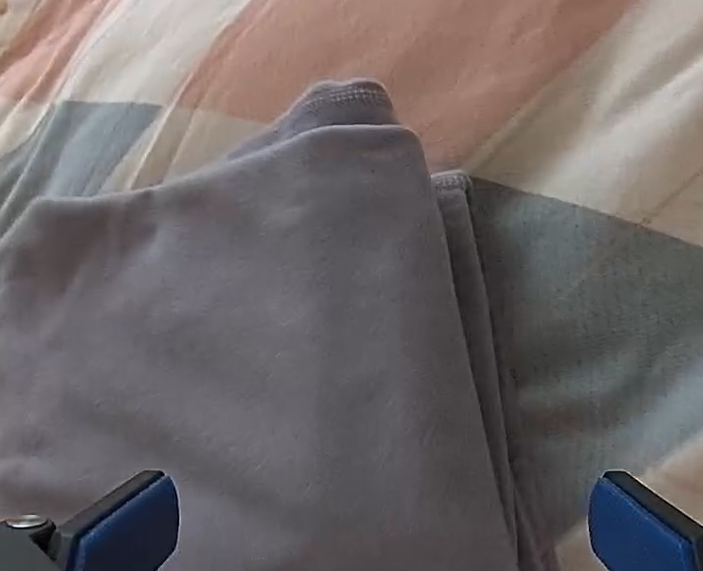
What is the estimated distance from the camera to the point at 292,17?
10.90 inches

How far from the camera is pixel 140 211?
9.99 inches

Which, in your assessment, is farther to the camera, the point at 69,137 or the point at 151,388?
the point at 69,137

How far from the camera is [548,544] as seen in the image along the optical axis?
18.5 centimetres

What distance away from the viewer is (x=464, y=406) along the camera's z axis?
178 mm

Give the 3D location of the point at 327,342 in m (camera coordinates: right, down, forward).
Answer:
(-0.006, 0.015, 0.192)

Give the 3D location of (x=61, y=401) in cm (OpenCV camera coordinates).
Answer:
(-10.6, 4.1, 25.3)

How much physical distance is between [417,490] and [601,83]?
0.433 feet

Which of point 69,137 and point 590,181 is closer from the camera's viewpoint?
point 590,181

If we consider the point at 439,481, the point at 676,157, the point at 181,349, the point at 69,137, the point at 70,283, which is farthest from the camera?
the point at 69,137

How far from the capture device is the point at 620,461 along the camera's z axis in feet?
0.597

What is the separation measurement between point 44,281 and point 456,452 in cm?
18.2

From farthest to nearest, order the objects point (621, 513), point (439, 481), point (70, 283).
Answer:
1. point (70, 283)
2. point (439, 481)
3. point (621, 513)

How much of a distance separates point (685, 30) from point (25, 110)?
1.215ft

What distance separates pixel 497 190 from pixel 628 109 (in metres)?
0.048

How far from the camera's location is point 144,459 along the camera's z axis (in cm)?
22.5

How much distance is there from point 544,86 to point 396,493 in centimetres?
13.2

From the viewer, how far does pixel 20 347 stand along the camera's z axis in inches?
10.81

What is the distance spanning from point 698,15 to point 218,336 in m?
0.175

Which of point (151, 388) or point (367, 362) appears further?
point (151, 388)

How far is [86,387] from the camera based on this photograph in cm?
24.8

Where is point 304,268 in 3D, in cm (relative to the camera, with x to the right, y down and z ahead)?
(-1.3, -0.5, 20.1)

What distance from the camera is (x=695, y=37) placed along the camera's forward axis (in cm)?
19.6
